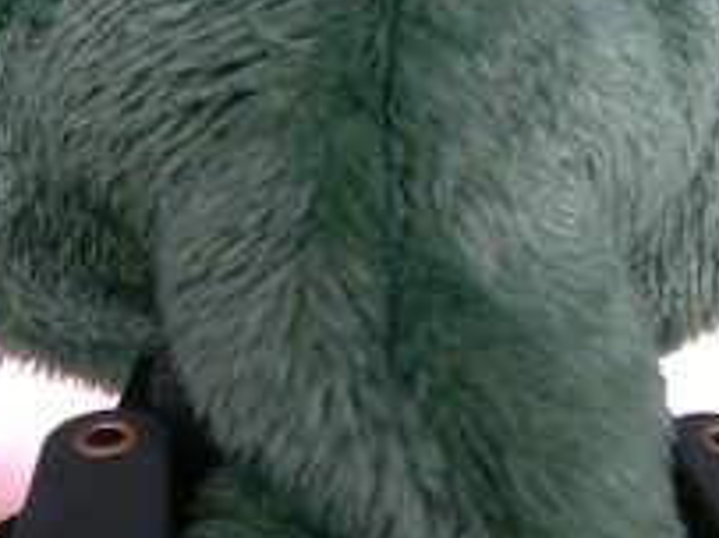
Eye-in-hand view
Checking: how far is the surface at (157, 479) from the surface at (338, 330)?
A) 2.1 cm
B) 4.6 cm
A)

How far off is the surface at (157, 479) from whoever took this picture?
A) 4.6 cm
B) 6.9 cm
B)

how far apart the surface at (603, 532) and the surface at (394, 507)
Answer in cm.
1.7 cm

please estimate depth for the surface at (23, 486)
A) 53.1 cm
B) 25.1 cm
B)

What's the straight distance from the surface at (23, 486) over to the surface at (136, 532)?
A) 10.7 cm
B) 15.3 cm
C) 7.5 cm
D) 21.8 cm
D)

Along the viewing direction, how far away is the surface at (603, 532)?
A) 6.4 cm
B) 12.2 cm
A)

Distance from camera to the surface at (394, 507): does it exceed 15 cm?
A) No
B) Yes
A)

